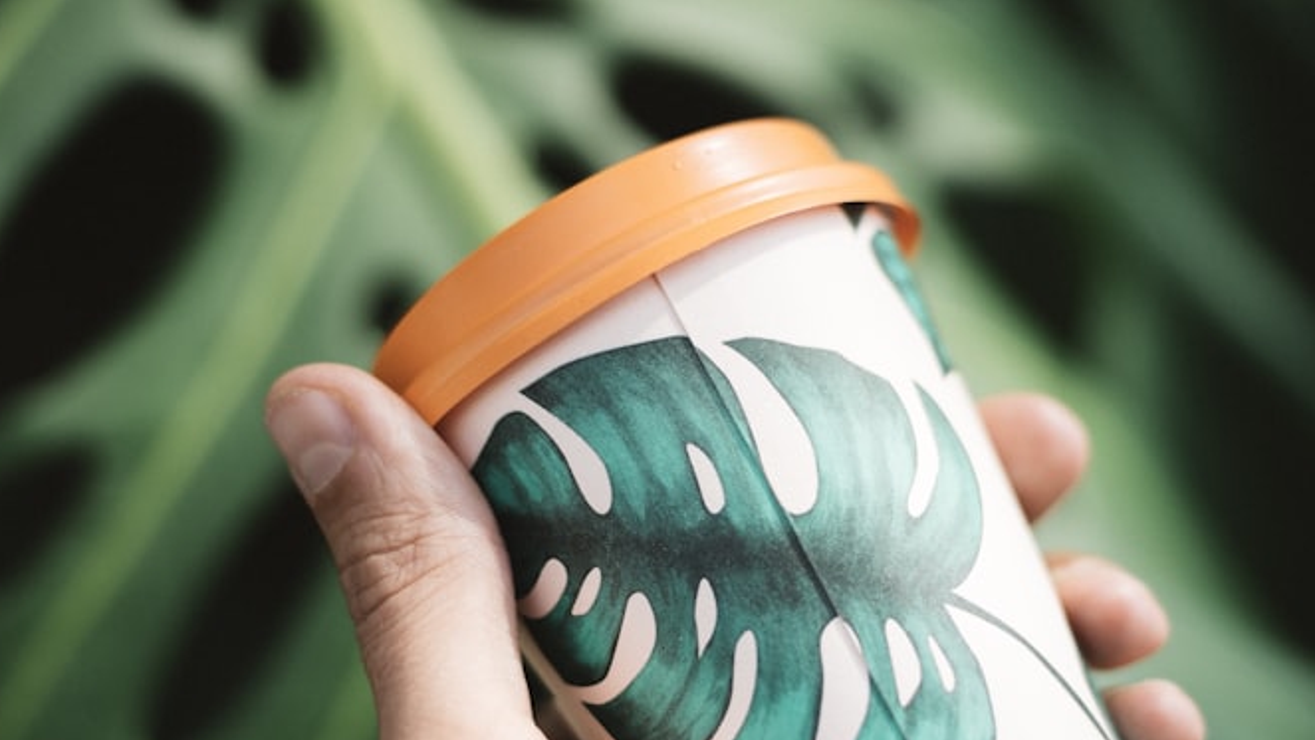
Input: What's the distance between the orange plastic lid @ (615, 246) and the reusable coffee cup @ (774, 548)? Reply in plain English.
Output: The reusable coffee cup @ (774, 548) lies at a distance from the orange plastic lid @ (615, 246) of about 47 mm.
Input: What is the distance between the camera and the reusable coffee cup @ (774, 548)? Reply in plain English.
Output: Seen from the camera, the reusable coffee cup @ (774, 548) lies at a depth of 269 mm.
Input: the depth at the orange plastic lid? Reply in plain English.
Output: The depth at the orange plastic lid is 266 mm.
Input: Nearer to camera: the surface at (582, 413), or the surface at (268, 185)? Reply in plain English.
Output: Comparing the surface at (582, 413) and the surface at (268, 185), the smaller distance from the camera belongs to the surface at (582, 413).
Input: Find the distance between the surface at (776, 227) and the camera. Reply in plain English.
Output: The depth at the surface at (776, 227) is 277 mm.
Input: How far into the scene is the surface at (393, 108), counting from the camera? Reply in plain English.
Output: From the lens, the surface at (393, 108) is about 354 mm away.
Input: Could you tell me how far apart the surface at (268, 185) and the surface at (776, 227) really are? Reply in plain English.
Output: A straight line from the surface at (268, 185) to the surface at (776, 227) would be 116 mm long.
